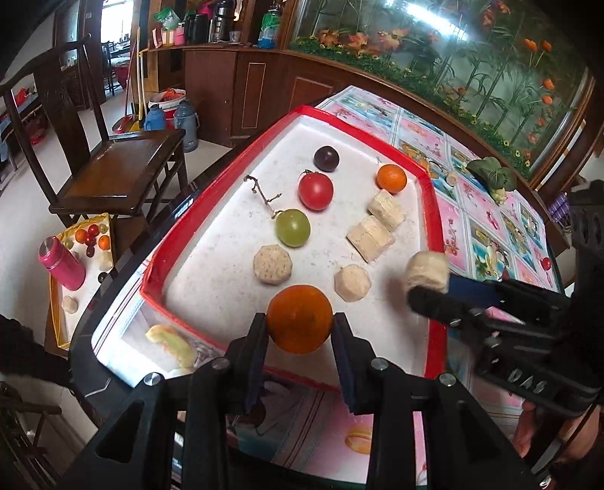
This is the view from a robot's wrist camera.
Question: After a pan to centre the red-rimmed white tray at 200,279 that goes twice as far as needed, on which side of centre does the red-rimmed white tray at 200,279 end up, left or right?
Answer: right

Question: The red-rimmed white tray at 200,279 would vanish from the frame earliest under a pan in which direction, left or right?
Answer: right

